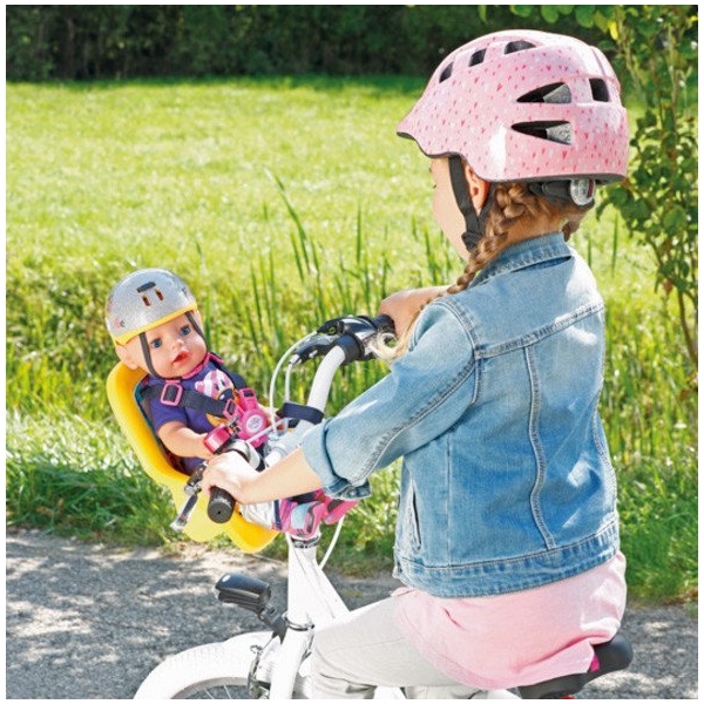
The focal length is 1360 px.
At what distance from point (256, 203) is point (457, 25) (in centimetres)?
821

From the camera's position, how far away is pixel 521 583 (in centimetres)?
220

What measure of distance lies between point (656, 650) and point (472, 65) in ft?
8.38

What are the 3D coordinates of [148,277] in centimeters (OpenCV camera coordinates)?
(-44, -16, 297)

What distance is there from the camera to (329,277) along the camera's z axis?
25.2 feet

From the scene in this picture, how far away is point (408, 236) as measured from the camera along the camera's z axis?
30.6ft

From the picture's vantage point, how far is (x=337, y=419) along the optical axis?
219cm

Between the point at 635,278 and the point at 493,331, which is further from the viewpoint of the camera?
the point at 635,278

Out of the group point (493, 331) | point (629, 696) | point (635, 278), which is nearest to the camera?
point (493, 331)

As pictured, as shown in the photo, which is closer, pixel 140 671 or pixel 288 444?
pixel 288 444

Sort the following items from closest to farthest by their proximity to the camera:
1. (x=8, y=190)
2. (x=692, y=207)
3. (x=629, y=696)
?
(x=629, y=696) → (x=692, y=207) → (x=8, y=190)

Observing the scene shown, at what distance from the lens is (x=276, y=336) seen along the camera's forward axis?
6.05 meters

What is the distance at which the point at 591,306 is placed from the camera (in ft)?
7.48

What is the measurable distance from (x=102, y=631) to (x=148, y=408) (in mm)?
1694

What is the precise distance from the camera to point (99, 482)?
5426 mm

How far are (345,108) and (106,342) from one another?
9258 mm

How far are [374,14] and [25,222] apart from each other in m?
9.98

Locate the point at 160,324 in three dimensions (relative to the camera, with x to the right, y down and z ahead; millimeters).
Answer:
(-425, -61, 3020)

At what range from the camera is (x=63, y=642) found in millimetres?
4453

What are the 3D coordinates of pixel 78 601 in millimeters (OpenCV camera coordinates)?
(-955, 869, 4758)

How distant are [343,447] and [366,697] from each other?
1.91 feet

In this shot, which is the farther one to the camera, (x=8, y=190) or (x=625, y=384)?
(x=8, y=190)

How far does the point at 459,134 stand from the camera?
7.75ft
